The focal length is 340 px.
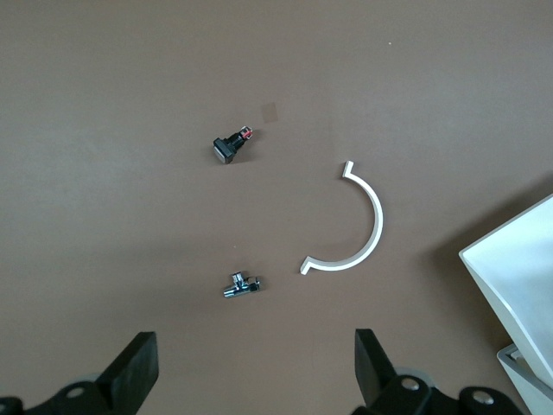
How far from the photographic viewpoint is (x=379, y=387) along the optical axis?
113mm

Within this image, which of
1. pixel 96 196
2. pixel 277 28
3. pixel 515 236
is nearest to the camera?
pixel 515 236

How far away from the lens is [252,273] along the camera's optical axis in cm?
55.9

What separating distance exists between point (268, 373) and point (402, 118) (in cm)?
48.1

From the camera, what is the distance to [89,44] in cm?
53.2

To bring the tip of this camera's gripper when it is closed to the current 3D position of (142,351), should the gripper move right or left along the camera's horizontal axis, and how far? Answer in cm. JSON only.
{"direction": "left", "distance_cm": 4.5}

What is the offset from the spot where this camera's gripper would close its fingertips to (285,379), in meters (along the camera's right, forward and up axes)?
(0.021, 0.411, -0.227)

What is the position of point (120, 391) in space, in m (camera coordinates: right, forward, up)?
(-0.056, 0.117, -0.063)

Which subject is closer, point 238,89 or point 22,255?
point 238,89

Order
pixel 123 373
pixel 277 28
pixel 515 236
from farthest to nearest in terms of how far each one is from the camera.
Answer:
pixel 277 28
pixel 515 236
pixel 123 373

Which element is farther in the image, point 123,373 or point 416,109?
point 416,109

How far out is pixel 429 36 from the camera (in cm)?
51.6

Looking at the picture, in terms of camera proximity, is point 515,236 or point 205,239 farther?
point 205,239

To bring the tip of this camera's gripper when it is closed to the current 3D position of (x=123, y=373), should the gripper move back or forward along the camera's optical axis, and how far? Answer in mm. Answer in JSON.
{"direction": "back", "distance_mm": 46}

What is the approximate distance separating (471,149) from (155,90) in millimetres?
513

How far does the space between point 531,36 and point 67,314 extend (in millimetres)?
879

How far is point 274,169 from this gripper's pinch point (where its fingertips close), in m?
0.399

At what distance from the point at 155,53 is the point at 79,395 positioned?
545 millimetres

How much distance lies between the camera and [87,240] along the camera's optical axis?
562 mm

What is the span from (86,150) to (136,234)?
0.525 ft

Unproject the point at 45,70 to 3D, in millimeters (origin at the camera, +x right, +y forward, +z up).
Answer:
(-379, 537, 228)

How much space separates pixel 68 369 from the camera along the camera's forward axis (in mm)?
585

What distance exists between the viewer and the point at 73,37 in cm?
53.1

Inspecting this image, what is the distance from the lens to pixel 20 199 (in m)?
0.558

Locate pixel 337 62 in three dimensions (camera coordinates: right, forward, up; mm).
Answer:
(91, 523, 233)

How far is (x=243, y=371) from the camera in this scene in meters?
0.576

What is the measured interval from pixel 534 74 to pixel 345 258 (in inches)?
16.10
